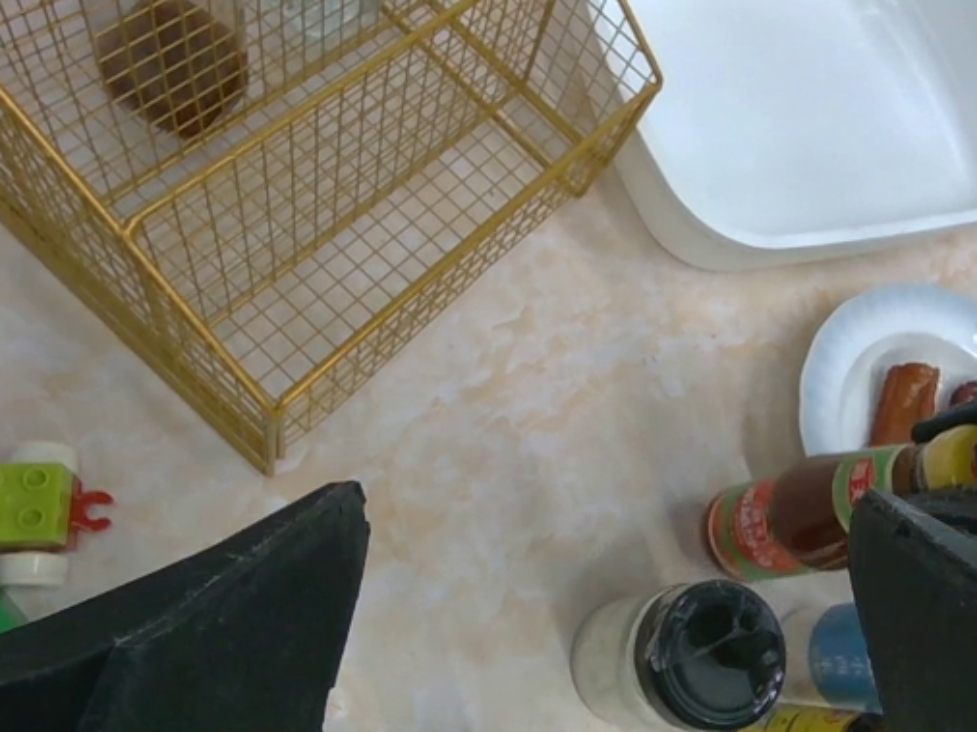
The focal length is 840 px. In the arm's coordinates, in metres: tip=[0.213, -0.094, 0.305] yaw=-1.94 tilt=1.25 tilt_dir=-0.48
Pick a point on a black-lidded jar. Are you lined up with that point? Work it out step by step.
Black-lidded jar: at (678, 647)
Where the gripper would land if it went straight down: (406, 642)
Gap right in the image ≈ 0.098 m
Gap up in the image ≈ -0.008 m
Image right, in the arm's axes = (cos(yaw), sin(yaw)) = (cos(-1.94), sin(-1.94)) = (-0.361, -0.933)
Image up, in the arm's axes = (-sin(yaw), cos(yaw)) = (0.933, -0.361)
Move = gap right × image right + gap up × image up = 0.098 × (-0.361, -0.933) + (-0.008) × (0.933, -0.361) = (-0.043, -0.089) m
New position = tip + move = (0.213, -0.094) + (-0.043, -0.089) = (0.170, -0.183) m
Distance to move = √((-0.043)² + (-0.089)²) = 0.099 m
Lined up (within 0.02 m)? 0.099 ≥ 0.02, so no
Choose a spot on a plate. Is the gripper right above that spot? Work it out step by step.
Plate: at (906, 323)
Where the gripper would land if it went straight down: (406, 642)
Gap right in the image ≈ 0.300 m
Gap up in the image ≈ 0.206 m
Image right, in the arm's axes = (cos(yaw), sin(yaw)) = (cos(-1.94), sin(-1.94)) = (-0.361, -0.933)
Image up, in the arm's axes = (-sin(yaw), cos(yaw)) = (0.933, -0.361)
Move = gap right × image right + gap up × image up = 0.300 × (-0.361, -0.933) + 0.206 × (0.933, -0.361) = (0.084, -0.354) m
New position = tip + move = (0.213, -0.094) + (0.084, -0.354) = (0.297, -0.448) m
Distance to move = √(0.084² + (-0.354)²) = 0.364 m
Lined up (within 0.02 m)? 0.364 ≥ 0.02, so no
